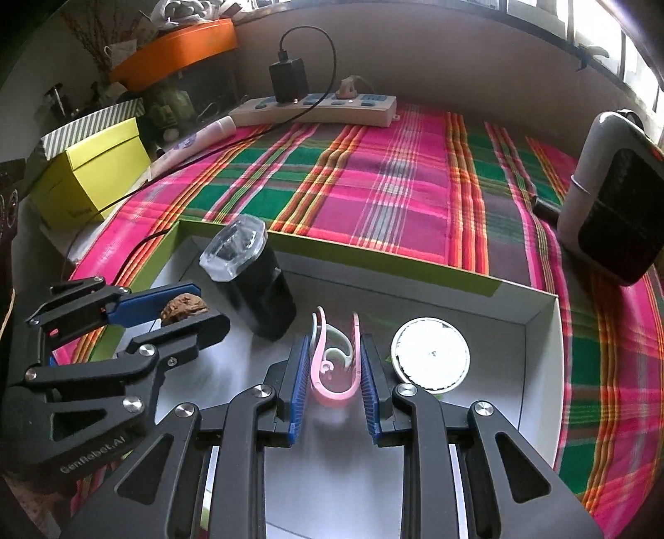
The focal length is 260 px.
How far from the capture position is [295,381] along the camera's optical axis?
0.087 meters

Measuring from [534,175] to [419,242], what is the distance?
0.212 m

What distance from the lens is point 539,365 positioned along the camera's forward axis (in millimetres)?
94

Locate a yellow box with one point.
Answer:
(89, 182)

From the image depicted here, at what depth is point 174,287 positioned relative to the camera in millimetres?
127

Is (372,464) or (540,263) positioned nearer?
(372,464)

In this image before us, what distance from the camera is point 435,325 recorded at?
0.100 m

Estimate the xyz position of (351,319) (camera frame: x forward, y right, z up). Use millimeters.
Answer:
(139, 12, -23)

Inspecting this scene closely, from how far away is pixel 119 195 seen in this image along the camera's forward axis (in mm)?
275

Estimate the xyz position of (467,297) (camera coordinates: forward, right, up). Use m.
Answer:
(0.120, 0.073, -0.010)

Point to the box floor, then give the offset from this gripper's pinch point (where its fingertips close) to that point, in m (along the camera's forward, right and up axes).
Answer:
(499, 370), offset (-0.019, 0.092, -0.014)

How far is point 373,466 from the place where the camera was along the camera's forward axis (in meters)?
0.095

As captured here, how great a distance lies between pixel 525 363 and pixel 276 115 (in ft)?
1.298

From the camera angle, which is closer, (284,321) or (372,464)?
(372,464)

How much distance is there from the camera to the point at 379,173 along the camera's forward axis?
21.7cm

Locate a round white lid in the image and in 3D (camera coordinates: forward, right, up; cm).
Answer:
[431, 358], at (9.1, 4.0, -3.2)

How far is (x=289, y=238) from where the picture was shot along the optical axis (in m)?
0.134

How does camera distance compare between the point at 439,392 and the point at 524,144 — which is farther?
the point at 524,144

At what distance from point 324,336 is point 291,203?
0.416 feet

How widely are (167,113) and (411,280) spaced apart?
0.517 metres

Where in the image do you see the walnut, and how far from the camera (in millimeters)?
[182, 309], 118 millimeters
